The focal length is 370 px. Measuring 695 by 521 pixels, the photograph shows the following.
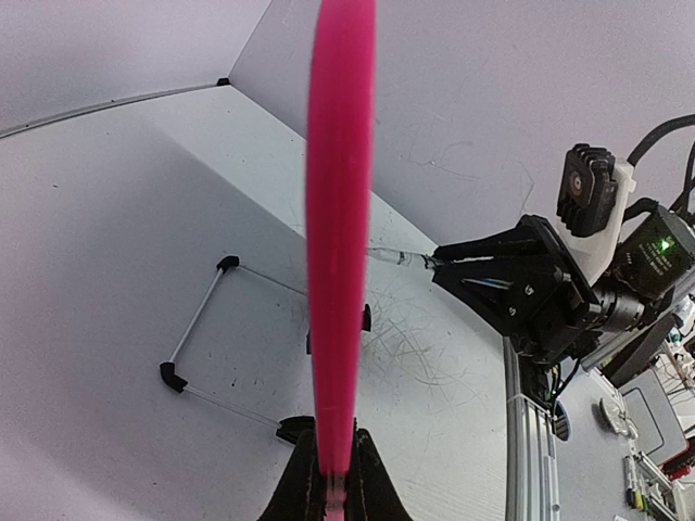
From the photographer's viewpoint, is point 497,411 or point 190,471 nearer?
point 190,471

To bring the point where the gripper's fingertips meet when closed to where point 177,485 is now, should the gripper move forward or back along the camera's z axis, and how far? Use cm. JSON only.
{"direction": "forward", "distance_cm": 10.5}

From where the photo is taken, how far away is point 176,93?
57.5 centimetres

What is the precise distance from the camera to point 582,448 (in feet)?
1.684

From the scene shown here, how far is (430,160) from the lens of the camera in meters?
0.663

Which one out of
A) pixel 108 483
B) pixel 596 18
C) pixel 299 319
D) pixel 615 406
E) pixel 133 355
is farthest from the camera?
pixel 615 406

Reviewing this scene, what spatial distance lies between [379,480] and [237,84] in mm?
806

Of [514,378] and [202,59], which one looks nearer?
[514,378]

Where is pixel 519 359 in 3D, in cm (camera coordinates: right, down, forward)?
(30.7, 18.0, 55.9)

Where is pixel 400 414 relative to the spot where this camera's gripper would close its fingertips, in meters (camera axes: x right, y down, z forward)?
(0.064, 0.115, 0.264)

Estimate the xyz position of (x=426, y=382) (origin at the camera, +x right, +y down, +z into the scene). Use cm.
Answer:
(10.4, 15.3, 41.3)

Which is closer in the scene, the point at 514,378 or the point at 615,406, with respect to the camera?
the point at 514,378

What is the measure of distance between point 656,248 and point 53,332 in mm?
445

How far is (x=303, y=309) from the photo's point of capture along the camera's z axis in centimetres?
38.4

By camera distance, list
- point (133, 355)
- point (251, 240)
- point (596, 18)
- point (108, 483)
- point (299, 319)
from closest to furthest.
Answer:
point (108, 483) → point (133, 355) → point (299, 319) → point (251, 240) → point (596, 18)

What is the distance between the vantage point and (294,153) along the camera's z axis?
622mm

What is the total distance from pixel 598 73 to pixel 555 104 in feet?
0.354

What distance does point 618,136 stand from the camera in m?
0.519

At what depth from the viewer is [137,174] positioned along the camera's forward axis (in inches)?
14.62

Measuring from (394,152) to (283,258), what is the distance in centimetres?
36.7

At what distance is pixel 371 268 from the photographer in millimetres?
513

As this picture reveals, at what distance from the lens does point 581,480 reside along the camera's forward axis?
44.5 cm

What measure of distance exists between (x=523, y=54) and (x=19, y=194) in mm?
741

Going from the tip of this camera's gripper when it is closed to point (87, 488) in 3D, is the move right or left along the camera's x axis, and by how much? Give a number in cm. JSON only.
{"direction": "left", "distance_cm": 15.7}

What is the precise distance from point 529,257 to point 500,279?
25 millimetres

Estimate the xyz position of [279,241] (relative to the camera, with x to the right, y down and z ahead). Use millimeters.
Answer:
(-70, -15, 438)

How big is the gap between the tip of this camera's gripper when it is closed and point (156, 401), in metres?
0.199
